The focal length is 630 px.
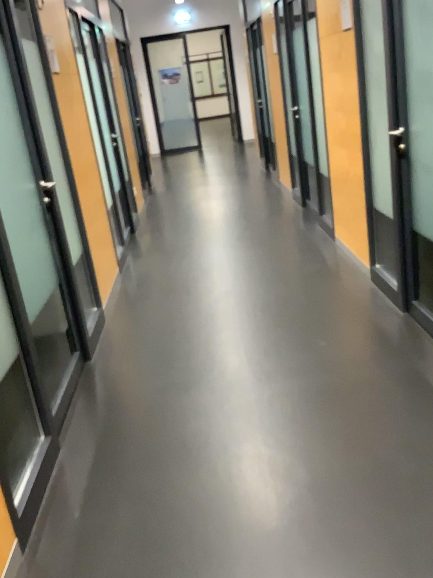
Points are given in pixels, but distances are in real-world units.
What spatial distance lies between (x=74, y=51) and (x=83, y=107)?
36 centimetres

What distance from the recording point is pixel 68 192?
3.66m

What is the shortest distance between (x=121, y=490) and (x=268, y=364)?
44.3 inches

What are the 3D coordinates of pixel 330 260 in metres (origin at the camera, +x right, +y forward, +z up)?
(0.85, 4.72, 0.21)

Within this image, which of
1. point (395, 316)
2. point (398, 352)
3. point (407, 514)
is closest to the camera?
point (407, 514)

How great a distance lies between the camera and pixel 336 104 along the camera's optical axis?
177 inches

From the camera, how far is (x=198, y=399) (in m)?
2.99

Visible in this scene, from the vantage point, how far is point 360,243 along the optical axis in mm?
4463

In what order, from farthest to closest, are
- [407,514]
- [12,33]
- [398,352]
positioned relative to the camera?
[398,352] > [12,33] > [407,514]

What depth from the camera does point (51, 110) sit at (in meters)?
3.52

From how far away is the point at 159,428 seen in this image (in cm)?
278

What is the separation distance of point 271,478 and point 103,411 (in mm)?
1014

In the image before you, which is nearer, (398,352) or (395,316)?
(398,352)

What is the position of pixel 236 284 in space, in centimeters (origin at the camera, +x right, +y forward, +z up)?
(14, 448, 3)

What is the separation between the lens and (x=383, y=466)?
2.29 meters

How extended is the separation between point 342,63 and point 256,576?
3.47 metres

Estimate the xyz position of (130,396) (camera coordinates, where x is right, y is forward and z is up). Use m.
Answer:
(-0.42, 3.12, -0.53)

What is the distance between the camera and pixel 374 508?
2087mm

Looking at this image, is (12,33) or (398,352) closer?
(12,33)

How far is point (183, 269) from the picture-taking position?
4.95 meters

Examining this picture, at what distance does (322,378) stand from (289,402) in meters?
0.25

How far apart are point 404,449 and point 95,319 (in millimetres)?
2334
